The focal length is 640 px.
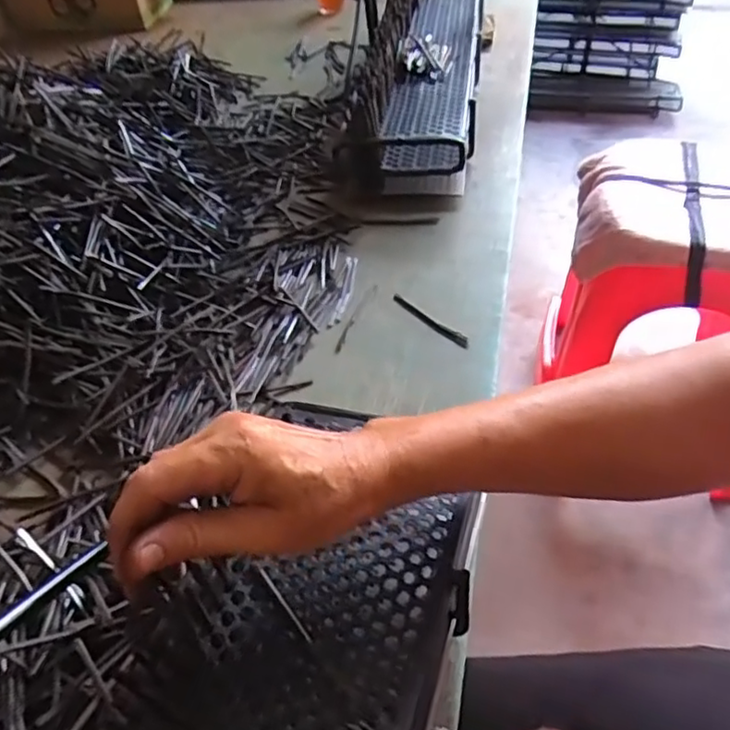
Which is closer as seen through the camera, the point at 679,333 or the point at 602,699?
the point at 602,699

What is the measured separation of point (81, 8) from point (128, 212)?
36.40 inches

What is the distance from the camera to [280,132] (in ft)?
2.943

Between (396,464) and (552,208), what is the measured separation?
5.649 ft

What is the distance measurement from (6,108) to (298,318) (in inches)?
15.04

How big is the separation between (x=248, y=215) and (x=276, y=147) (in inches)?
6.88

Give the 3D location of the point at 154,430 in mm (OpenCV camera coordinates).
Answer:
(-172, 53, 524)

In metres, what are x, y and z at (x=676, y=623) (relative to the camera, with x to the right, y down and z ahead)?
(0.481, 0.398, 1.017)

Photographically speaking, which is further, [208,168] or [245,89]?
[245,89]

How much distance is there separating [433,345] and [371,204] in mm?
243

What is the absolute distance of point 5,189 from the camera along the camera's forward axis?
1.936ft

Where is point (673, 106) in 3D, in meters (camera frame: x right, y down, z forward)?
(1.074, -0.902, 2.201)

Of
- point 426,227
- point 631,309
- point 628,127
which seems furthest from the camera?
point 628,127

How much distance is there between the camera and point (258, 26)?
1.234 meters

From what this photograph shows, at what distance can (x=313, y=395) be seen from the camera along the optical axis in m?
0.548

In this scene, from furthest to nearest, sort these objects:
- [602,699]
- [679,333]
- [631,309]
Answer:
[679,333] → [631,309] → [602,699]

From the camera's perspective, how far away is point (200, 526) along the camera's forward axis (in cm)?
27.2

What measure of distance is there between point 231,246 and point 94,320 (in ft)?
0.565

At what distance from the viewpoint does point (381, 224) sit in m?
0.728

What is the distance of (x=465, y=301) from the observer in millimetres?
624

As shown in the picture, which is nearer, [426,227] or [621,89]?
[426,227]

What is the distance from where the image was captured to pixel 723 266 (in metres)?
0.849

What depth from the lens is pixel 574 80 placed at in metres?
2.301
